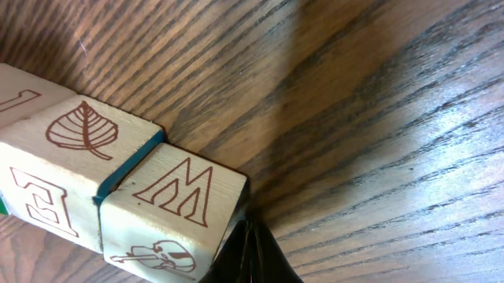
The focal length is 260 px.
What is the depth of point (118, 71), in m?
0.07
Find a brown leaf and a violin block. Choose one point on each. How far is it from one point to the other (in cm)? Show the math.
Brown leaf: pixel (81, 130), depth ≈ 7.0 cm
Violin block: pixel (30, 93), depth ≈ 7.5 cm
Offset in the image plane ≈ 2.2 cm
Depth offset = 7.5 - 7.0 = 0.5 cm
Total distance = √(offset in the image plane² + depth offset²) = √(2.2² + 0.5²) = 2.3 cm
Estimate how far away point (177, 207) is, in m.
0.07
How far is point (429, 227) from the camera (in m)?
0.08
